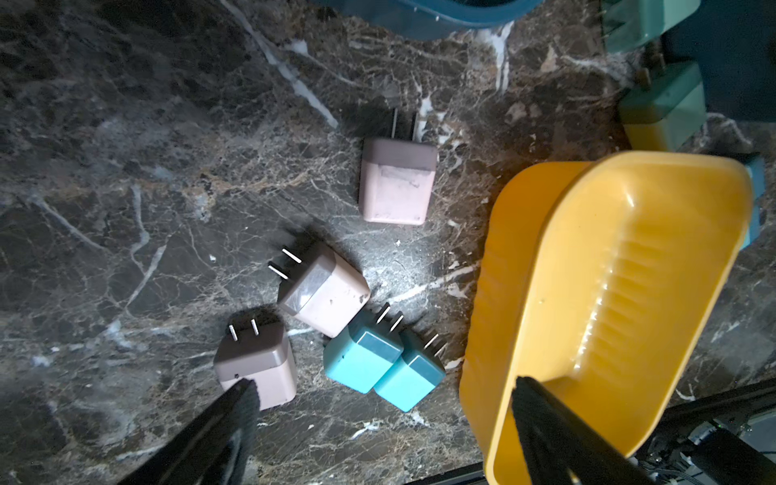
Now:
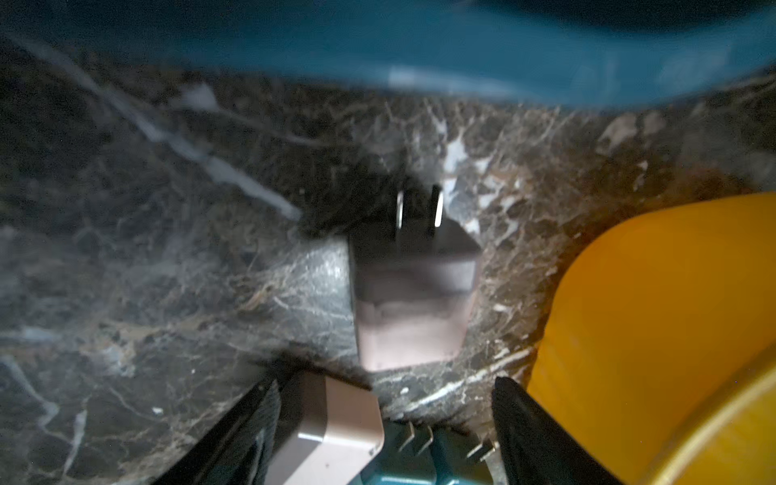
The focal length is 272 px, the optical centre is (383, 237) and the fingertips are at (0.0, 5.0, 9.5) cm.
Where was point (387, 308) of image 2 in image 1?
[385, 168]
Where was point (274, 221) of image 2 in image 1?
[321, 125]
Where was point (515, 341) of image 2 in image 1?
[462, 256]
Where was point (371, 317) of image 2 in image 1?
[375, 174]
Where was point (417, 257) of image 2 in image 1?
[403, 141]
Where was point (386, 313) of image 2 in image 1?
[384, 172]
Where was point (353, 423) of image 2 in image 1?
[351, 274]
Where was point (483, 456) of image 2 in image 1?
[437, 351]
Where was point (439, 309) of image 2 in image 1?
[414, 179]
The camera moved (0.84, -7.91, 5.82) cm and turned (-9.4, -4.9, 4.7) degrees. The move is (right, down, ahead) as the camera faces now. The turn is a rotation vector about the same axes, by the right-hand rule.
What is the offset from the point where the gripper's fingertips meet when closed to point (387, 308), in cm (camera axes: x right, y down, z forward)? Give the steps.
Match in image 1: (385, 168)
Lens distortion: small
Corrected for the turn = (385, 168) rotated by (9.4, 4.9, -4.7) degrees = (401, 117)
Parallax in y = 117 - 308 = -191 px
Pixels from centre = 117 - 237 = -120 px
Depth = (focal length * move down - pixels from centre * move ahead) / parallax = (272 * (-7.91) - (-120) * 5.82) / (-191) = (-2151.52 - (-698.4)) / (-191) = -1453.12 / (-191) = 7.6 cm
Right of the camera = (x - centre x) * depth / focal length = (387 - 383) * 7.6 / 272 = 0.1 cm
Down from the camera = (y - centre y) * depth / focal length = (308 - 237) * 7.6 / 272 = 2.0 cm
From the fingertips = (right, down, depth) - fingertips = (0.1, 2.0, 7.6) - (0.0, 5.0, 9.5) = (0.1, -3.0, -1.9) cm
Between the fingers? no
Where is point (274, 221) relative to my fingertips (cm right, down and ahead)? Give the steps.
Match in image 1: (321, 125)
Lens distortion: small, but non-square pixels can throw off triangulation
Depth by eye: about 9.2 cm
Right of the camera = (x - centre x) * depth / focal length = (274 - 383) * 9.2 / 272 = -3.7 cm
Down from the camera = (y - centre y) * depth / focal length = (221 - 237) * 9.2 / 272 = -0.5 cm
From the fingertips = (right, down, depth) - fingertips = (-3.7, -0.5, 9.2) - (0.0, 5.0, 9.5) = (-3.7, -5.5, -0.3) cm
Between the fingers? no
